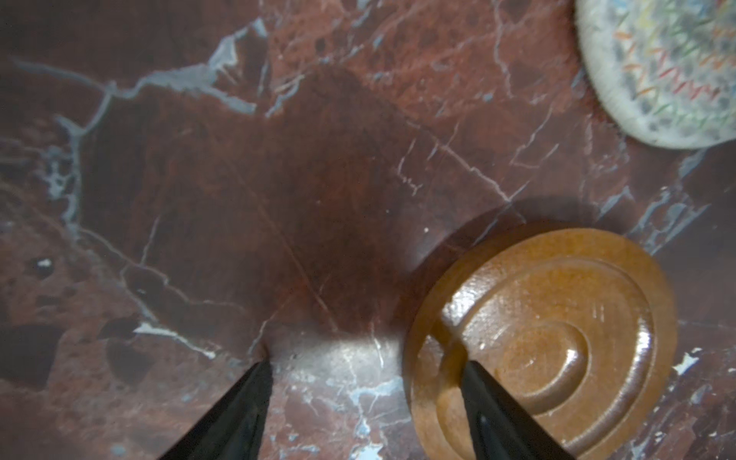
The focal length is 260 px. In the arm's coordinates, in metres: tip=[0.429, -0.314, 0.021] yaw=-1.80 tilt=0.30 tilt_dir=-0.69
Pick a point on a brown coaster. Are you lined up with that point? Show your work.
Brown coaster: at (557, 339)
Where the gripper would land: (364, 366)
Offset right in the picture ≈ 0.077 m
Offset up in the picture ≈ 0.007 m
Picture right, in the arm's axes = (cos(yaw), sin(yaw)) = (cos(-1.80), sin(-1.80)) = (-0.227, -0.974)
Picture up, in the arm's axes = (-sin(yaw), cos(yaw)) = (0.974, -0.227)
Move = offset right × picture right + offset up × picture up = 0.077 × (-0.227, -0.974) + 0.007 × (0.974, -0.227) = (-0.011, -0.077) m
Goal = tip + move = (0.429, -0.314) + (-0.011, -0.077) = (0.418, -0.391) m
Length of the move = √((-0.011)² + (-0.077)²) = 0.078 m
Lined up (within 0.02 m)? 0.078 ≥ 0.02, so no
